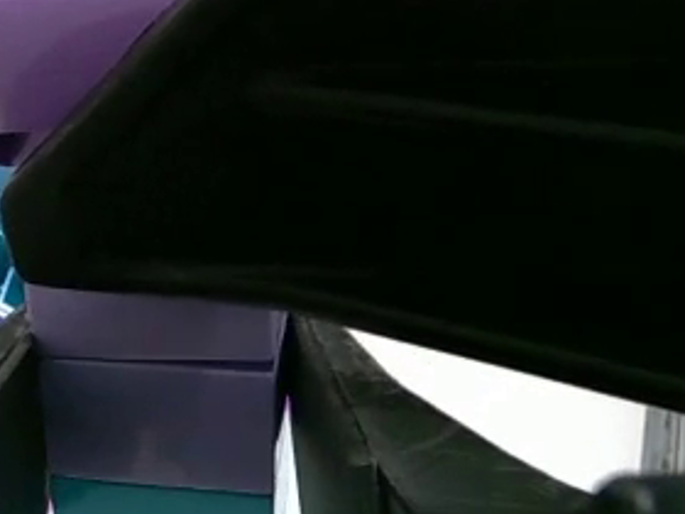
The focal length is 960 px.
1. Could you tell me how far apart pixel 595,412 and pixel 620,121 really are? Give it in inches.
My estimate is 16.2 inches.
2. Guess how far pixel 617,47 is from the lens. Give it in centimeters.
Roughly 7.9 centimeters.
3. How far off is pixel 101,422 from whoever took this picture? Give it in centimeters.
Approximately 12.3 centimeters.
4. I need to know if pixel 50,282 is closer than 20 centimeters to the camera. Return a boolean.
True
